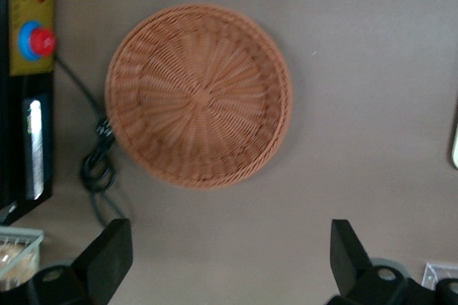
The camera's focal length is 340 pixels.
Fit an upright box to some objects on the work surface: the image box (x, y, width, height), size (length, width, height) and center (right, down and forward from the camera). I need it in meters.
- round wicker basket: [106, 4, 186, 185], [0.284, 0.283, 0.059], [-0.045, -0.088, 0.558] m

